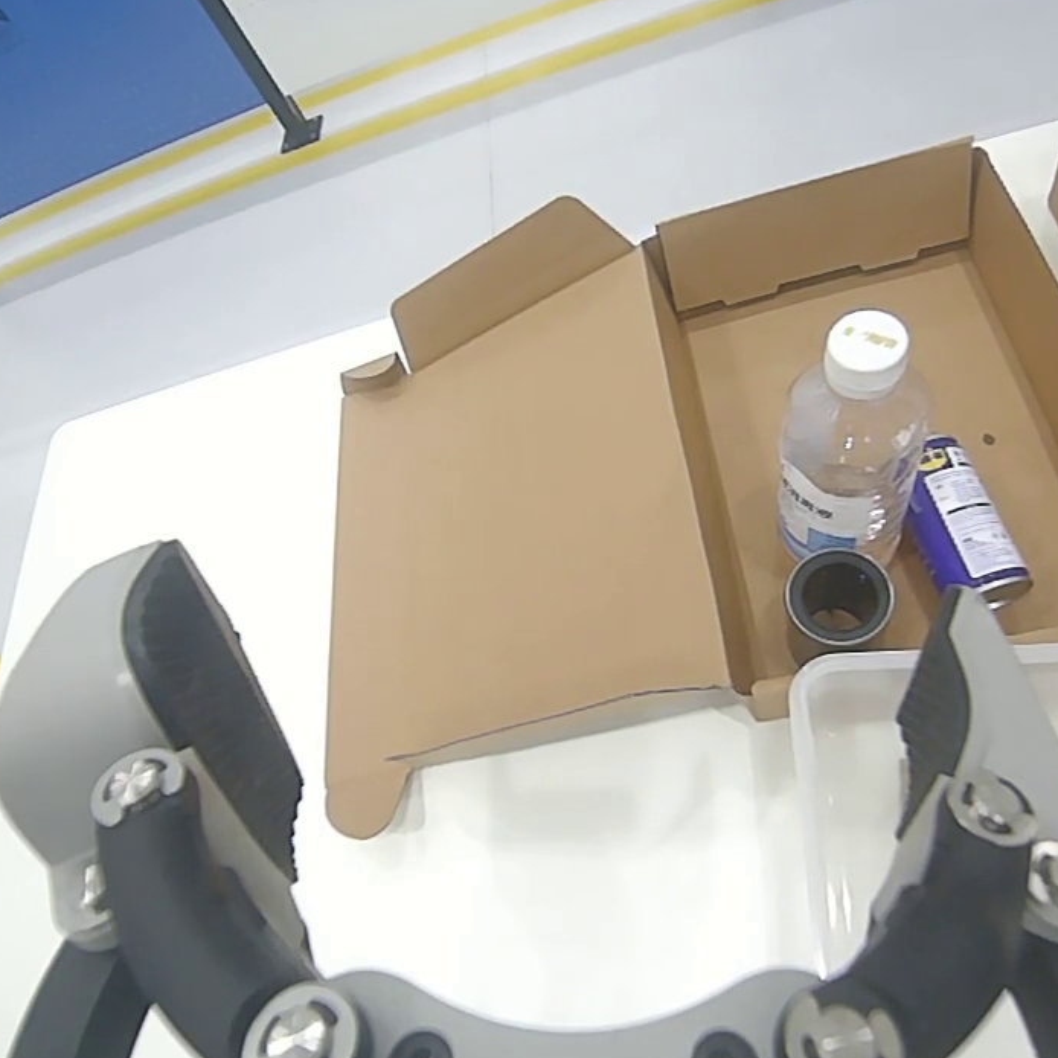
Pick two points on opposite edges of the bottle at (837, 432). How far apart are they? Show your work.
Real span ~ 5.6 cm
Endpoints: (785, 422), (920, 450)
Span in pixels = sqrt((920 - 785)**2 + (450 - 422)**2) = 138 px
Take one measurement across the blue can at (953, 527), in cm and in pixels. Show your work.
Real span ~ 4.2 cm
Endpoints: (918, 546), (994, 507)
Span in pixels = sqrt((994 - 918)**2 + (546 - 507)**2) = 85 px
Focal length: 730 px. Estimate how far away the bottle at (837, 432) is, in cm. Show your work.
Distance from the camera = focal length * real span / span in pixels = 730 * 5.6 / 138 = 29.6 cm
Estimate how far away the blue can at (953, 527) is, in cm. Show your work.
Distance from the camera = focal length * real span / span in pixels = 730 * 4.2 / 85 = 36.1 cm
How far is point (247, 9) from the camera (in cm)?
202.5
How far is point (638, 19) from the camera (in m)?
2.07
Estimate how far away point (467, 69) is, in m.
2.20
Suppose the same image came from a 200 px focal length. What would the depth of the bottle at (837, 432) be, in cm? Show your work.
Distance from the camera = focal length * real span / span in pixels = 200 * 5.6 / 138 = 8.1 cm
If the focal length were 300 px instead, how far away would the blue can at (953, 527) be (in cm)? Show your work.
Distance from the camera = focal length * real span / span in pixels = 300 * 4.2 / 85 = 14.8 cm
